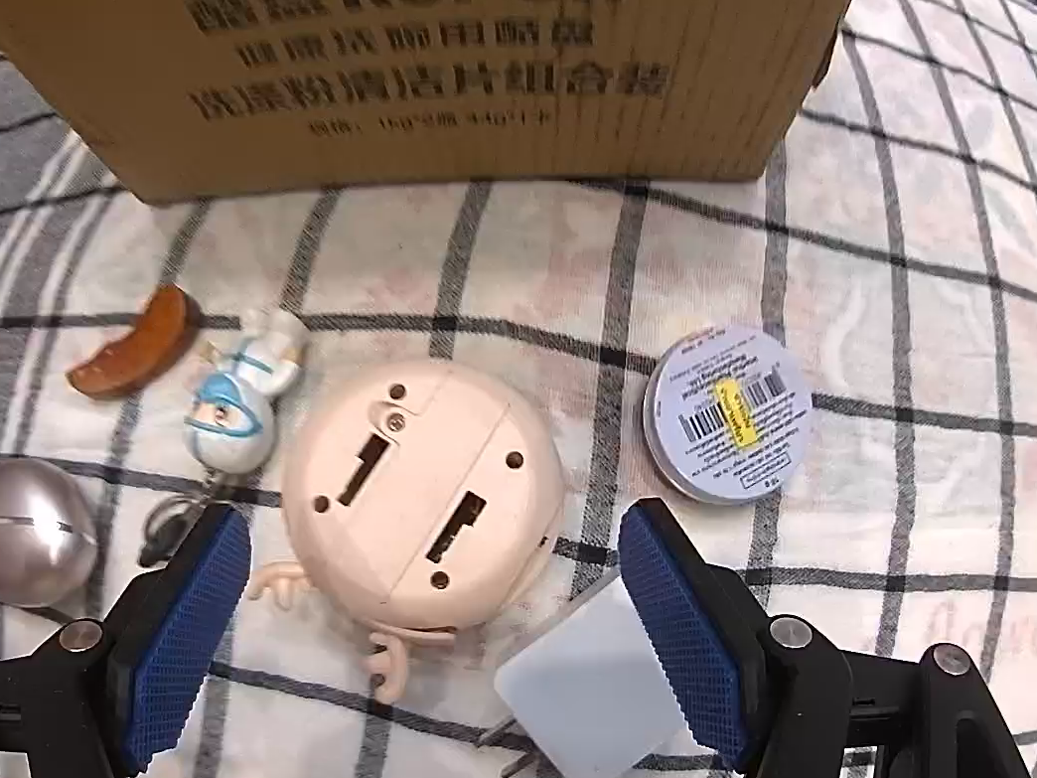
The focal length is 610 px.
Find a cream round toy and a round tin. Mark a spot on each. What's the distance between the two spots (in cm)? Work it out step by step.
Cream round toy: pixel (423, 490), depth ≈ 14.0 cm
Round tin: pixel (731, 425), depth ≈ 14.8 cm
Difference in the image plane ≈ 8.3 cm
Depth difference = 14.8 - 14.0 = 0.8 cm
Straight-line distance = √(difference in the image plane² + depth difference²) = √(8.3² + 0.8²) = 8.3 cm
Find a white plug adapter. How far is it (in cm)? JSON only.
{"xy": [587, 689], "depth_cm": 13.0}
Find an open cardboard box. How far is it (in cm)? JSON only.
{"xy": [423, 13], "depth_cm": 12.9}
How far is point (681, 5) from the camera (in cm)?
11.7
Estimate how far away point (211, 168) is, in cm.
19.4
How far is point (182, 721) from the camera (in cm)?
7.5
